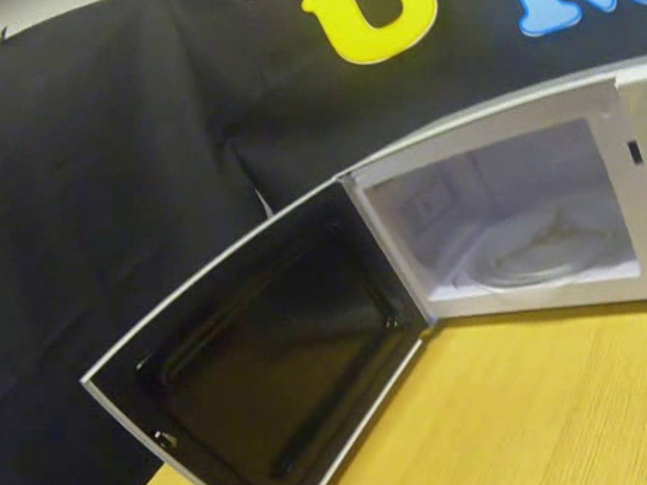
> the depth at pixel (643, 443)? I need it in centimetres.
Depth: 22.3cm.
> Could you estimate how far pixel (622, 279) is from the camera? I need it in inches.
The camera is 14.1in from pixel (622, 279).
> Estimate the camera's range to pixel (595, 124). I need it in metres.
That's 0.291m.
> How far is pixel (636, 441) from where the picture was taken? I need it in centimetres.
That's 22.8cm.
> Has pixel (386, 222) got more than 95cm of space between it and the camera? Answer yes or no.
No.
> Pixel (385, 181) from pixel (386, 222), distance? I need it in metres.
Roughly 0.057m in a straight line.
